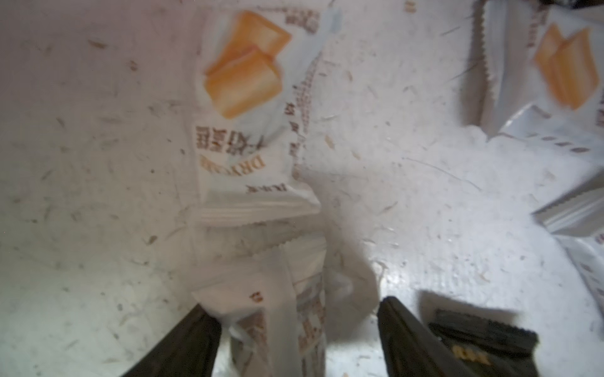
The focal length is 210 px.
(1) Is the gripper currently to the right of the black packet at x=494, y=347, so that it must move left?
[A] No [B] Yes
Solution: [A]
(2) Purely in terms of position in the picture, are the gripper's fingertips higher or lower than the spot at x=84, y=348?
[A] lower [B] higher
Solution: [B]
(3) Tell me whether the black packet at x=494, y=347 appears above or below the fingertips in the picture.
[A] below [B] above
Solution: [A]
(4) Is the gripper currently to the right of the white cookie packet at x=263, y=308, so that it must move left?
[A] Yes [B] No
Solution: [A]
